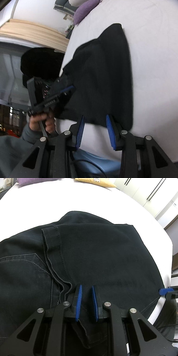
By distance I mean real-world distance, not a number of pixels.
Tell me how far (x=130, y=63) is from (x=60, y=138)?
141 millimetres

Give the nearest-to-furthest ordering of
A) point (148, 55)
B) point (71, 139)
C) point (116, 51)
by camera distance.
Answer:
point (71, 139) → point (148, 55) → point (116, 51)

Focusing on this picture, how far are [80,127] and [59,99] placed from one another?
148 mm

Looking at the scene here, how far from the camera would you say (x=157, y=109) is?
0.07 m

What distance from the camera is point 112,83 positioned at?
0.13 metres

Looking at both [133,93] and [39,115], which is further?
[39,115]

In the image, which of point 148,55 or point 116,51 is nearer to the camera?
point 148,55

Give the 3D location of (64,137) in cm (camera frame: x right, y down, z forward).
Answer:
(-2.4, 4.5, 6.7)

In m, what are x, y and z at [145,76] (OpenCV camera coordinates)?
(0.078, -0.018, 0.096)

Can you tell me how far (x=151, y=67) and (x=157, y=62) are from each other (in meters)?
0.01

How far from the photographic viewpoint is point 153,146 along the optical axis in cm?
4.3

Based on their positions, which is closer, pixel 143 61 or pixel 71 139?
pixel 71 139

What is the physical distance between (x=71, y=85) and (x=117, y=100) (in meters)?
0.17

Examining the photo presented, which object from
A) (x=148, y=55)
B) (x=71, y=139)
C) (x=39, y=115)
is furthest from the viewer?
(x=39, y=115)

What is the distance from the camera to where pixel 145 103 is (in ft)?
0.29

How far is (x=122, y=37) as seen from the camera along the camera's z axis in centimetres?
13.4

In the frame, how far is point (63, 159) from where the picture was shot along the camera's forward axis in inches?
1.63

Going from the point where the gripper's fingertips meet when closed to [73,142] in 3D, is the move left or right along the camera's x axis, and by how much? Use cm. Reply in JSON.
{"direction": "left", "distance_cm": 2.5}

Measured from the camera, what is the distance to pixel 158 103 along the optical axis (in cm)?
7.4

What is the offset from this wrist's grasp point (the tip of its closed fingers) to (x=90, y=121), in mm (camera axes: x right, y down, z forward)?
(-8, 17, 27)

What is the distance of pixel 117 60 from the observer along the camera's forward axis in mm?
131

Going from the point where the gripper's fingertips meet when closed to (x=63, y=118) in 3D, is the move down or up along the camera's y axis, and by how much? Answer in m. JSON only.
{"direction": "down", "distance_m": 0.045}

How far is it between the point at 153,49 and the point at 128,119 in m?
0.11

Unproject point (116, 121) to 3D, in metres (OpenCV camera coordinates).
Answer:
(0.038, 0.044, 0.107)

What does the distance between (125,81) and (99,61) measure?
72 millimetres

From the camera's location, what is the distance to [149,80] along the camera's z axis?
0.09 m

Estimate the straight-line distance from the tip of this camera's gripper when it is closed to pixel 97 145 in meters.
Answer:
0.07
